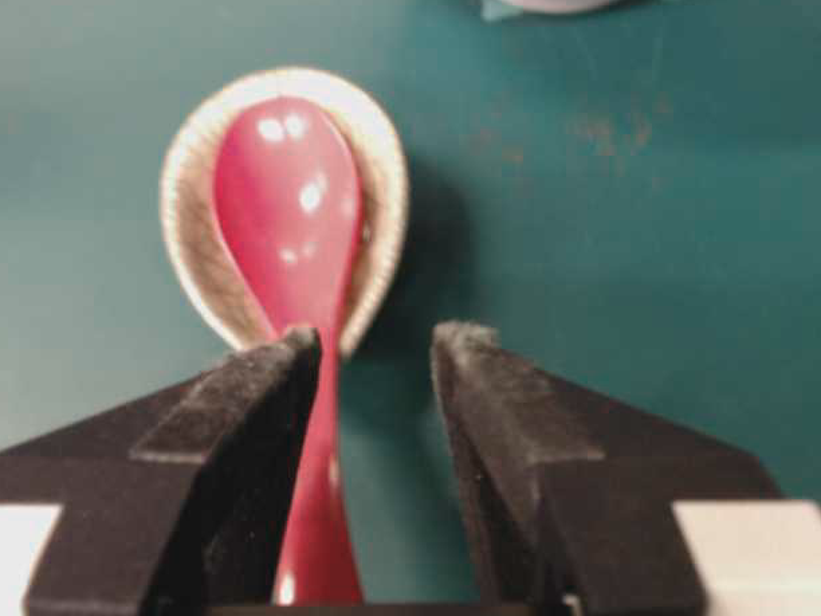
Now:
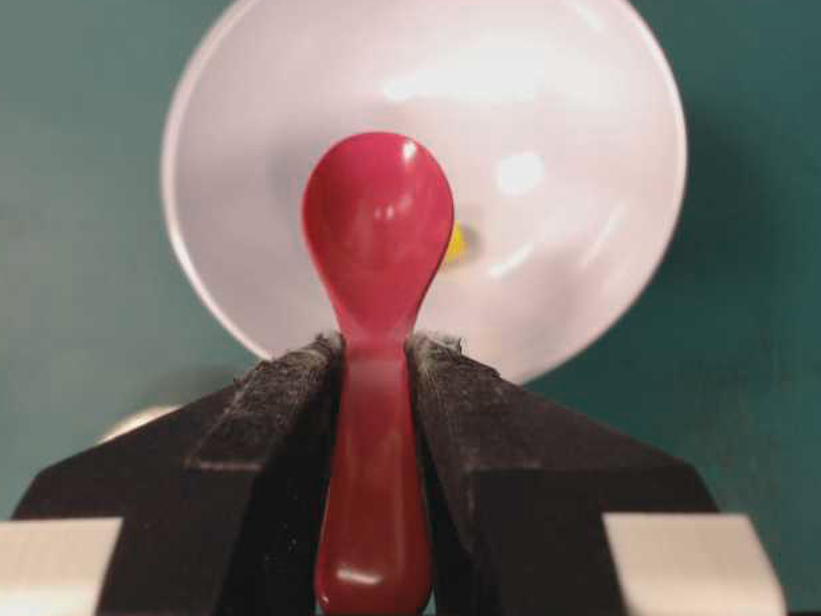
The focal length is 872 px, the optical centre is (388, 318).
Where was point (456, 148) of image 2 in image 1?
out of view
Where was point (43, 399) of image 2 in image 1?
[120, 128]
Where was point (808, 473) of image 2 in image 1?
out of view
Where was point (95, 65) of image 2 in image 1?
out of view
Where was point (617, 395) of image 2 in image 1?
[813, 63]
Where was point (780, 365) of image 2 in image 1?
out of view
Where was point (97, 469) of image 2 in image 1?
on the gripper
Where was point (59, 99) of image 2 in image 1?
out of view
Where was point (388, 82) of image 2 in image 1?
out of view
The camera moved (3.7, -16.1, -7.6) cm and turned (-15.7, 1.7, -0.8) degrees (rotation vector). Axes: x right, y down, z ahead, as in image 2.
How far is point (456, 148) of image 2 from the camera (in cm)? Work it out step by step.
Same point in image 1: out of view, so can't triangulate
Depth ≈ 31.4 cm
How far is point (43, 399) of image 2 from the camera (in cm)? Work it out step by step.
Same point in image 1: (120, 128)
Lens distortion: small
Corrected for the turn = (120, 128) rotated by (15.7, -1.7, 0.8) degrees = (65, -154)
Disparity in y = -154 − 399 = -553 px
Pixels from centre = -154 − 318 = -472 px
Depth = (focal length × move down − pixels from centre × move ahead) / disparity = (872 × (-16.1) − (-472) × (-7.6)) / (-553) = (-14039.2 − 3587.2) / (-553) = -17626.4 / (-553) = 31.9 cm
